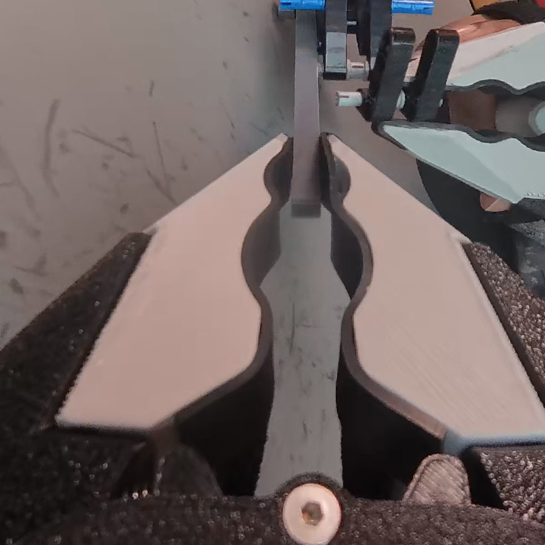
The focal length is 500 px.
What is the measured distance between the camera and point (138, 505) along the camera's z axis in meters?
0.058

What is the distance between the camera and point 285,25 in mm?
235

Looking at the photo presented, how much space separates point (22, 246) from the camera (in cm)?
12.9

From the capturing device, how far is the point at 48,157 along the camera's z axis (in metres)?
0.135

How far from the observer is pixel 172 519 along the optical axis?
57 mm

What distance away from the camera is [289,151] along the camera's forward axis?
126 mm

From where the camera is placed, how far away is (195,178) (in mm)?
175

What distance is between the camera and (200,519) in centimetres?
5.7
